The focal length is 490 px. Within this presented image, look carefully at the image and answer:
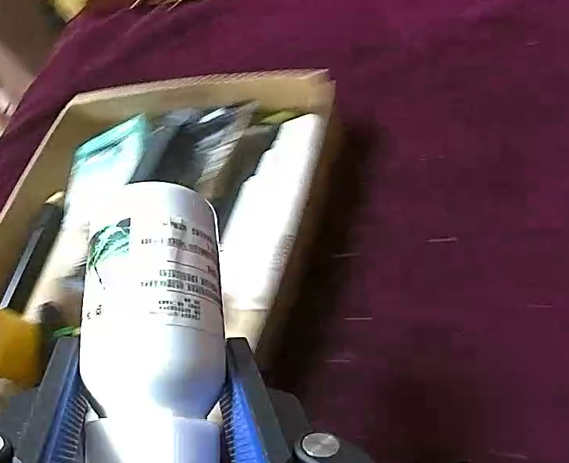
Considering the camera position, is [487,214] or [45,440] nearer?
[45,440]

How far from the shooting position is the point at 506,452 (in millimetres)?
154

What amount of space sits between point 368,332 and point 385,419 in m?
0.04

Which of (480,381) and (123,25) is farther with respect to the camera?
(123,25)

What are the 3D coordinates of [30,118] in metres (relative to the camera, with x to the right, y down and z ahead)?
(-0.223, -0.104, 0.386)

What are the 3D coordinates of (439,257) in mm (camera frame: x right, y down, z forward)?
(67, 11, 202)

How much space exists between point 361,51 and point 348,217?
4.39 inches

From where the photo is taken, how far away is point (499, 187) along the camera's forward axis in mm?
206

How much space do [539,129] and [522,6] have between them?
0.09 metres

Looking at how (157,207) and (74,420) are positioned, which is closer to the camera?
(74,420)

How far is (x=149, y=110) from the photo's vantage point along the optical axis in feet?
0.95

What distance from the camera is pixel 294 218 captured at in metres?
0.20

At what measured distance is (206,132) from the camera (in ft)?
0.81

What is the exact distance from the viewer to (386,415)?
0.585 feet

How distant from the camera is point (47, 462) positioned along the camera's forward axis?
0.221ft

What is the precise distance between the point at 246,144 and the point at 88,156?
0.393 feet

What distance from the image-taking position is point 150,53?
0.36 meters

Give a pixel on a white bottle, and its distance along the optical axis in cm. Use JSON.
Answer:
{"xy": [152, 299], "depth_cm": 9.7}
